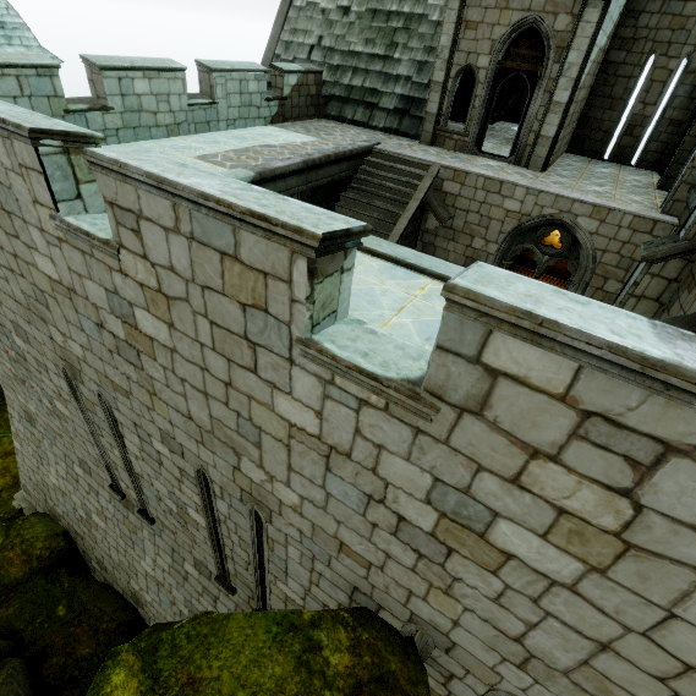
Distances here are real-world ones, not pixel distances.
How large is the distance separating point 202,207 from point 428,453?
2358 millimetres

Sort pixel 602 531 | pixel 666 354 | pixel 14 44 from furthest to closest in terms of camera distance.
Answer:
pixel 14 44 → pixel 602 531 → pixel 666 354

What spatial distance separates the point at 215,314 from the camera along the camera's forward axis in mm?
3352

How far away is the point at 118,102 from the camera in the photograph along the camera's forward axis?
9.24m

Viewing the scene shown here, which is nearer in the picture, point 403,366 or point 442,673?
point 403,366

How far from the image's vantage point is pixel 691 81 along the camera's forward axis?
41.5ft

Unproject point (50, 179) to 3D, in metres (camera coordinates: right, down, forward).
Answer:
(-2.92, -1.67, 3.82)

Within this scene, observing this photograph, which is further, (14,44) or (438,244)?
(14,44)

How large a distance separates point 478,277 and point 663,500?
1.47 metres

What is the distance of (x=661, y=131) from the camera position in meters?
13.7

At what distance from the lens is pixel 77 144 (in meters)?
3.88

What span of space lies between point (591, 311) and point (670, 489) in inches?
37.4

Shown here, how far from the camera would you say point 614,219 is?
1001cm

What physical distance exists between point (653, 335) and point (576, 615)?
6.89 feet

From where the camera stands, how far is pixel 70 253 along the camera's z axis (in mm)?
4304

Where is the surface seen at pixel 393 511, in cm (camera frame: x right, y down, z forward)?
(38, 138, 337)

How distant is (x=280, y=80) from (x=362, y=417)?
47.5ft

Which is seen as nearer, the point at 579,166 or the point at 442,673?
the point at 442,673

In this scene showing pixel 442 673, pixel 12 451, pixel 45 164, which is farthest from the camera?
pixel 12 451

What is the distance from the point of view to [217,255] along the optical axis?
116 inches

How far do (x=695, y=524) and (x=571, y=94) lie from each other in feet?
42.6

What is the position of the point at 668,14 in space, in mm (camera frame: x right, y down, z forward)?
(10400, -10847, 12156)

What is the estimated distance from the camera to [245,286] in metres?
2.95
